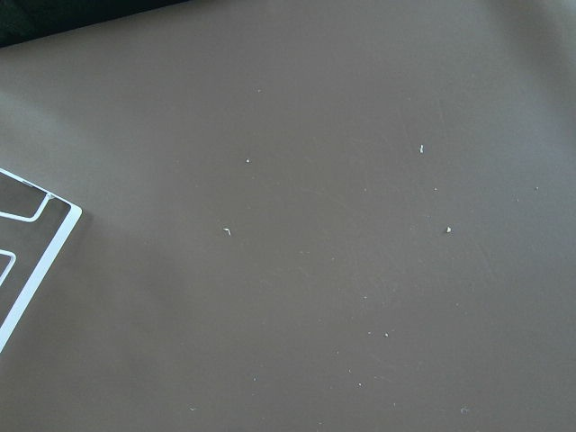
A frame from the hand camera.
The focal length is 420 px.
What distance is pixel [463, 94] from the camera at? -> 14.1 inches
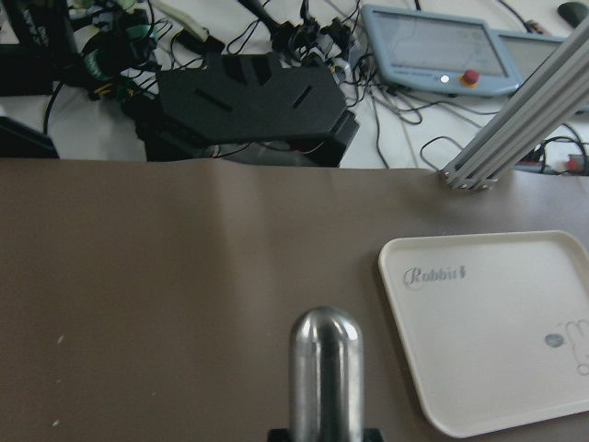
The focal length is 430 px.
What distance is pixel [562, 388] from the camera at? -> 19.1 inches
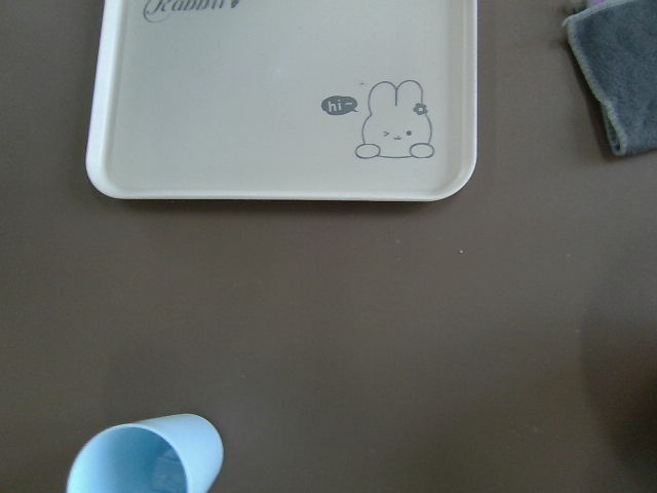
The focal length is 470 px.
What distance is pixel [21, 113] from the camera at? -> 16.1 inches
